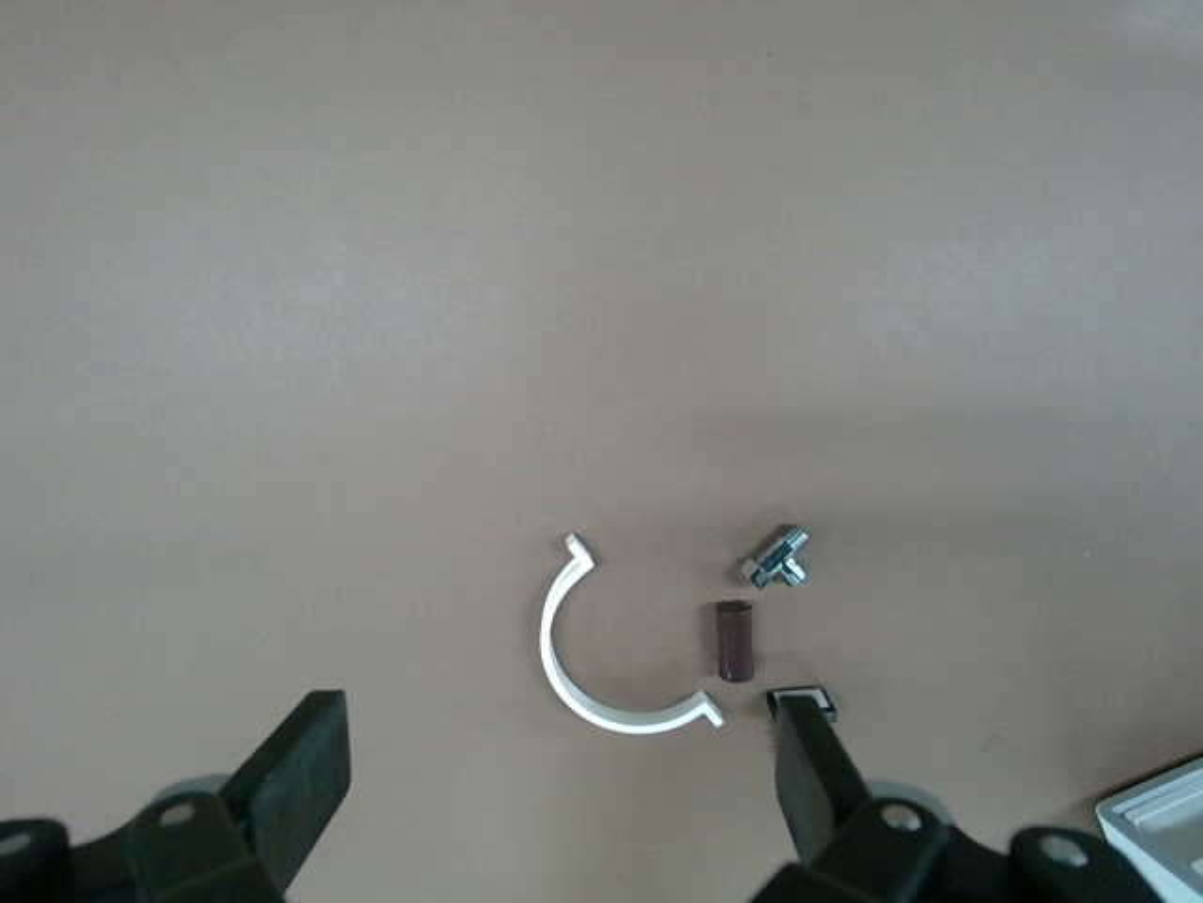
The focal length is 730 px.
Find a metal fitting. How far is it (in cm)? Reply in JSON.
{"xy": [771, 563], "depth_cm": 58.6}
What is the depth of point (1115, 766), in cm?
64.1
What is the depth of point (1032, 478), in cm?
60.3
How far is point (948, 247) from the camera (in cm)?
57.5
